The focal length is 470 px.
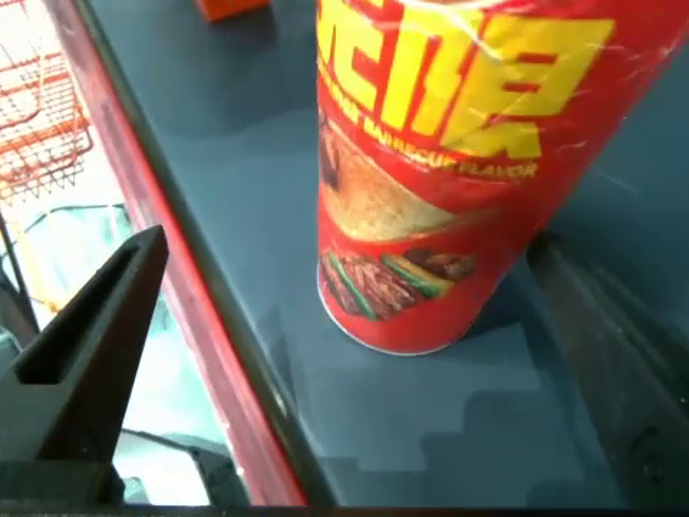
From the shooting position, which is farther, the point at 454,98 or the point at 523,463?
the point at 523,463

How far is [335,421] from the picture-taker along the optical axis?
172 millimetres

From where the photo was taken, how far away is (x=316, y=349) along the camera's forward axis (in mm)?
184

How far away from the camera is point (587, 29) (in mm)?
64

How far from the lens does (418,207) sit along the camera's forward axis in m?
0.099

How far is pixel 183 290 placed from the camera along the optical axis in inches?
7.99

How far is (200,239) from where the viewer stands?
204 mm

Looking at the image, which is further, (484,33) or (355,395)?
(355,395)

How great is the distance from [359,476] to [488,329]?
7.6 centimetres

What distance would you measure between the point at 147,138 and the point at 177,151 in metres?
0.018

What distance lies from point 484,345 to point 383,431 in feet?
0.172

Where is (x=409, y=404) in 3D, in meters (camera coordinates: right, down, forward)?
(0.024, 0.054, 0.176)

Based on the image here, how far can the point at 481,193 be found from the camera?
9.3 cm

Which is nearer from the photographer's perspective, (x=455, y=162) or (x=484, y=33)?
(x=484, y=33)

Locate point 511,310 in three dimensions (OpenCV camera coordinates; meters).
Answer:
(0.068, 0.021, 0.198)

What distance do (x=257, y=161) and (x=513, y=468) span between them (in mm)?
164

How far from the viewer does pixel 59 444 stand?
0.220 feet
